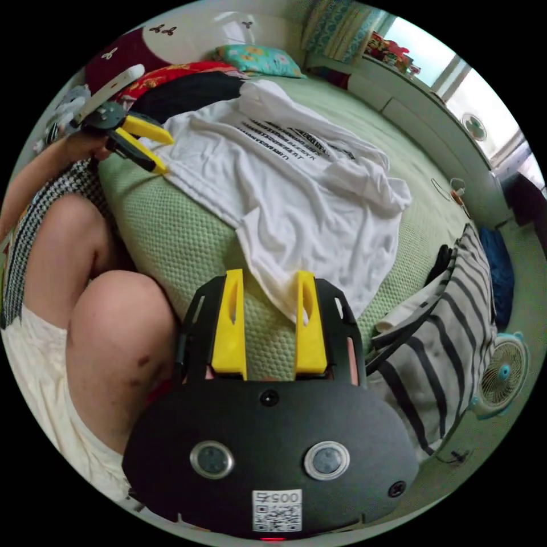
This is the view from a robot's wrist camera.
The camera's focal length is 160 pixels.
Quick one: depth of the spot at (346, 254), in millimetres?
About 183 mm.
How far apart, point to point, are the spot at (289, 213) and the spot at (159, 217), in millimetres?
Just about 171 mm.
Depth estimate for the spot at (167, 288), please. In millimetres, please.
The depth is 160 mm.
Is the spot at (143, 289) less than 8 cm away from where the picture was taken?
No.
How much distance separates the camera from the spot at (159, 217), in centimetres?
Estimated at 16.8 cm.
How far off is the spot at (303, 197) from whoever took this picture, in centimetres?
Around 20.1 cm.
